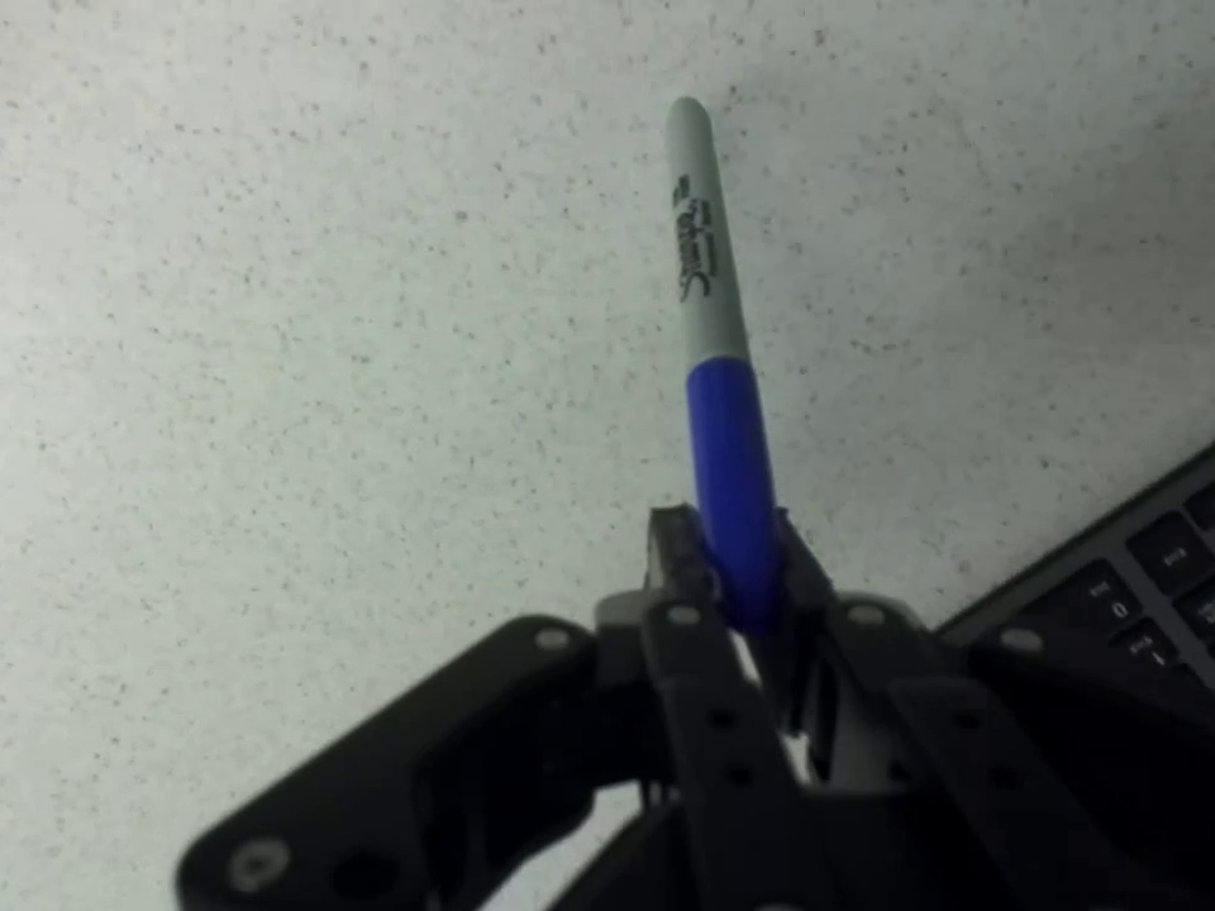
Please work out how wide the marker is.
1.1 centimeters
